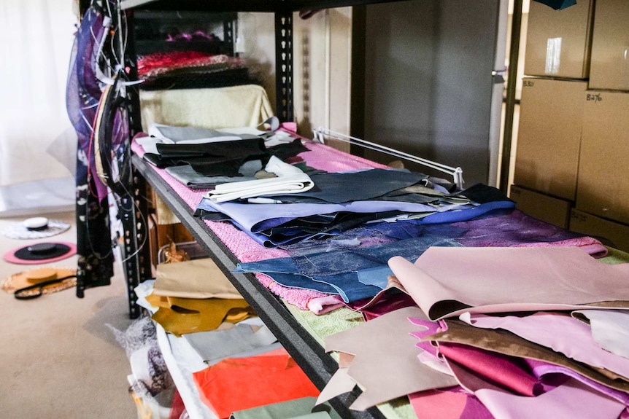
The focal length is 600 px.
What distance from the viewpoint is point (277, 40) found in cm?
222

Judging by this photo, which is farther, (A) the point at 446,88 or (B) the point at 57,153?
(B) the point at 57,153

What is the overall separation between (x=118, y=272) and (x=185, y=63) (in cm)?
125

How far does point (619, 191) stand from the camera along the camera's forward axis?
1700 millimetres

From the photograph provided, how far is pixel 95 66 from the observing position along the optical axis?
2.05m

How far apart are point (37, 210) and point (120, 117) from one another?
2.16m

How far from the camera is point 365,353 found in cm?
65

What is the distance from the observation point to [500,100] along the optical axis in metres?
2.40

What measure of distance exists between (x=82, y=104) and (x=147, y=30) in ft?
1.15

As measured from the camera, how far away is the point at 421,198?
1258 mm

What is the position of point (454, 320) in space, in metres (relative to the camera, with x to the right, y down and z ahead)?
(0.15, 0.12, 0.64)

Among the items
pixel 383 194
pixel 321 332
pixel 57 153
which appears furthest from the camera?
pixel 57 153

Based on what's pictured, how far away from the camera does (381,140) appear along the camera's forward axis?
288 cm

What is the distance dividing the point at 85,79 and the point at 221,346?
123 centimetres

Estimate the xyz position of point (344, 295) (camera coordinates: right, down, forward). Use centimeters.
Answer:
(4, 11, 79)

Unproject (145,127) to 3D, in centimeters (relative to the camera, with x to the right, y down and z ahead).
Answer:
(-59, -29, 212)

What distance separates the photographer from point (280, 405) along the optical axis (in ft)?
3.33

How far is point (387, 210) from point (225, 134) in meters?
0.88

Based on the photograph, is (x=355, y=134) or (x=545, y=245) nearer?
(x=545, y=245)

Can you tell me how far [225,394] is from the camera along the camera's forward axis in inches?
43.4

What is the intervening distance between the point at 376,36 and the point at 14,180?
238 cm

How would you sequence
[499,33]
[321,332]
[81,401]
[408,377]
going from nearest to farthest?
1. [408,377]
2. [321,332]
3. [81,401]
4. [499,33]

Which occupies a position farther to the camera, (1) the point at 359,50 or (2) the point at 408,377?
(1) the point at 359,50
